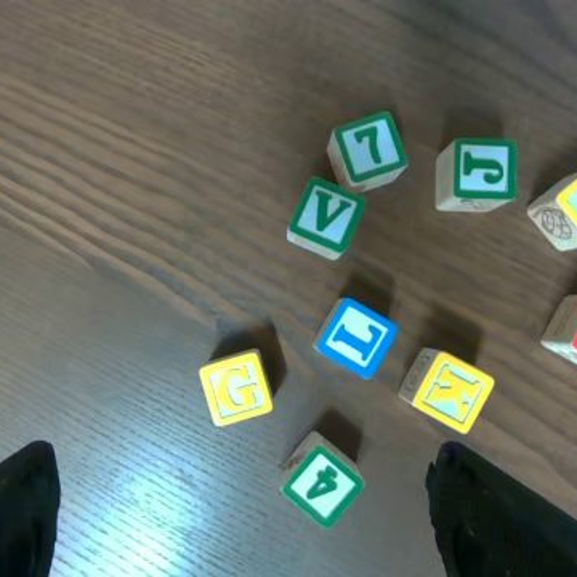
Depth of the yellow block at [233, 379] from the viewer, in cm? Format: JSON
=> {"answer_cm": 25}
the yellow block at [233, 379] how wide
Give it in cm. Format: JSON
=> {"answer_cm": 3}
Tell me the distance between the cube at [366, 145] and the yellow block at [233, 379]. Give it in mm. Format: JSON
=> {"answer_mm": 132}
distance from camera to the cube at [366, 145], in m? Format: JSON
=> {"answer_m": 0.26}
